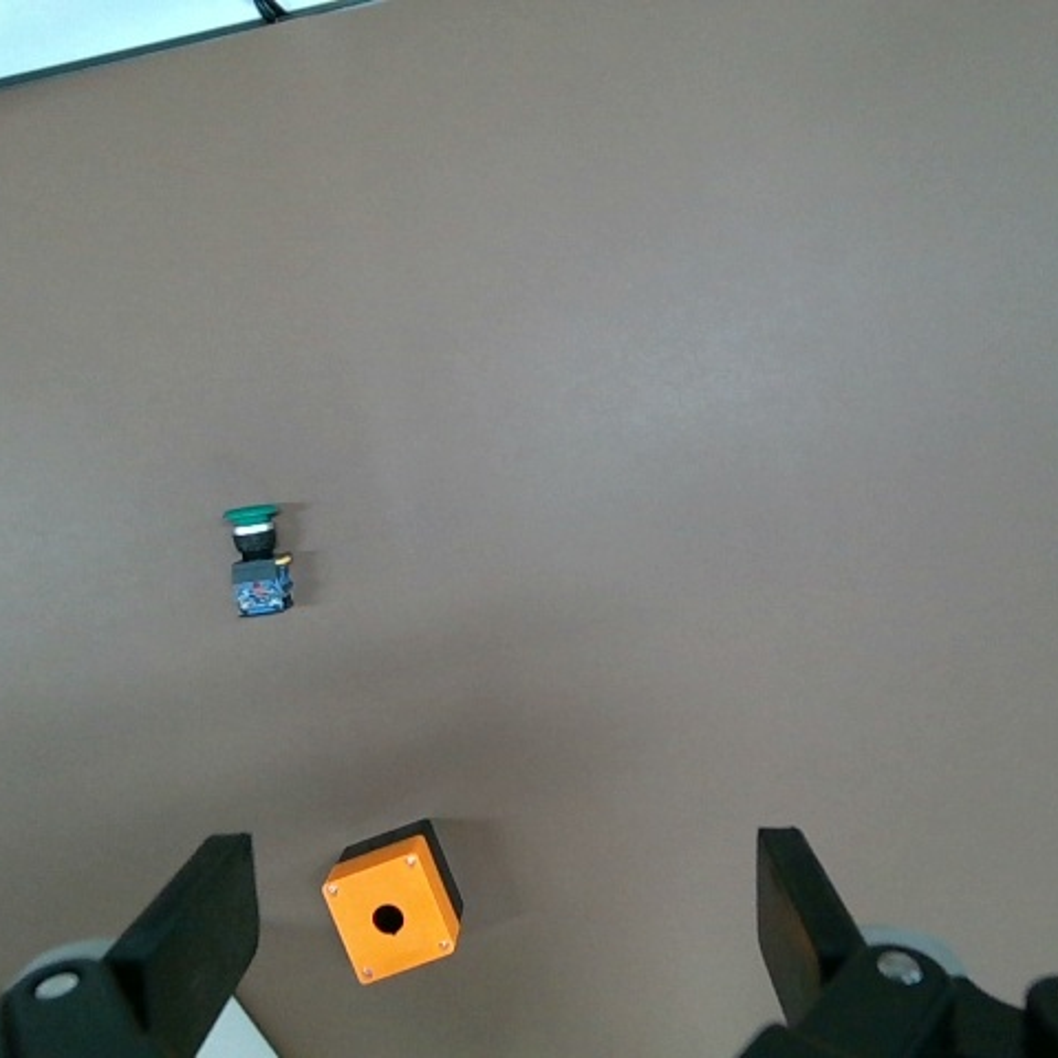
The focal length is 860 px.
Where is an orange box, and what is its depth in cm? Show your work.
Position in the image: (393, 898)
Edges: (370, 841), (418, 964)
Apparent span = sqrt((418 - 370)^2 + (964 - 841)^2) = 132 px
Actual span: about 9.2 cm
Distance = focal length * actual span / apparent span = 860 * 9.2 / 132 = 59.9 cm
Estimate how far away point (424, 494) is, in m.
0.633
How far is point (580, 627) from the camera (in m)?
0.640
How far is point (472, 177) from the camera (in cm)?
61.7
